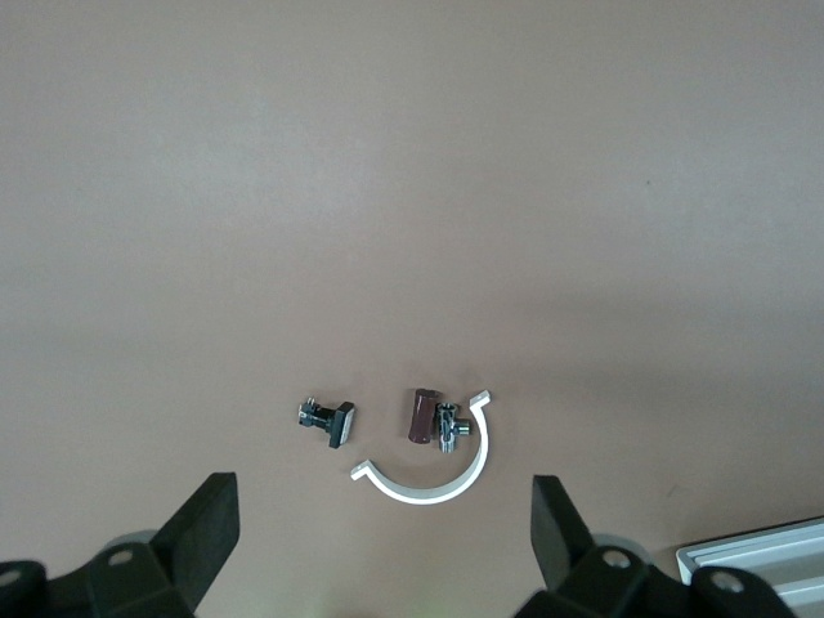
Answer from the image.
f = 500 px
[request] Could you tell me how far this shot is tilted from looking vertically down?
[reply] about 10°
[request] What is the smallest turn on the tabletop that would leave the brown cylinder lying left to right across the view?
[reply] about 80°
